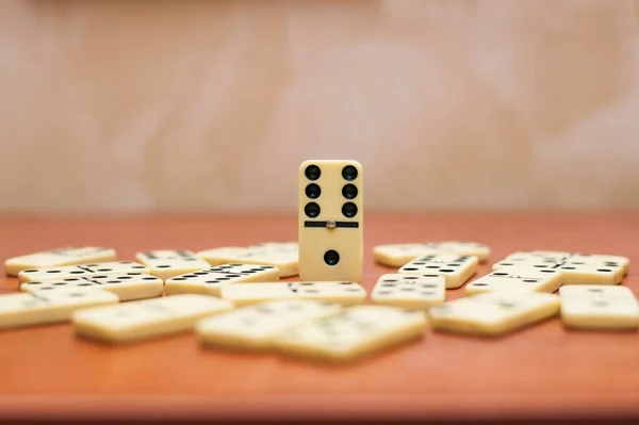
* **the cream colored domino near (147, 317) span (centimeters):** 4.7
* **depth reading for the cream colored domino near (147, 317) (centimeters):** 32.8
